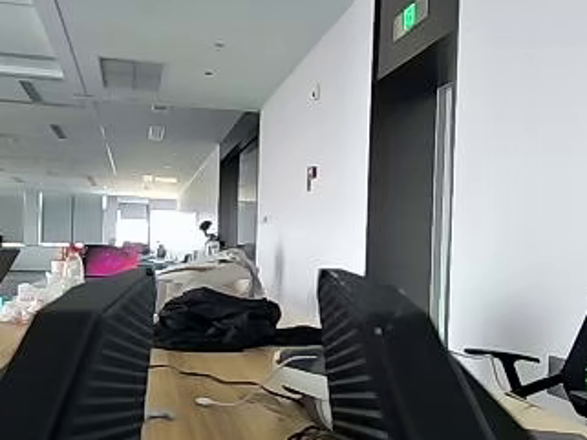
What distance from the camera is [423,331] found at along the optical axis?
0.071 meters

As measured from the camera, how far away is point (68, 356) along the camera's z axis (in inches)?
2.55

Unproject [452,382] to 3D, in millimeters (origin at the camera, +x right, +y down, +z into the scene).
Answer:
(19, 19, 65)

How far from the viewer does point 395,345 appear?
6.9 cm

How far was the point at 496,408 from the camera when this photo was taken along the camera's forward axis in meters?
0.064

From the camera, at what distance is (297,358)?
0.738 meters

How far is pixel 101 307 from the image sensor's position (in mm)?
73

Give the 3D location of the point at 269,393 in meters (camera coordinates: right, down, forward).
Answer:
(-0.037, 0.270, 0.842)

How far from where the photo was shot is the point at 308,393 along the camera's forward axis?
0.670 meters

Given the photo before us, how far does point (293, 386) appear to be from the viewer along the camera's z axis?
2.281 feet

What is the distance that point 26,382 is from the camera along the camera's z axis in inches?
2.42
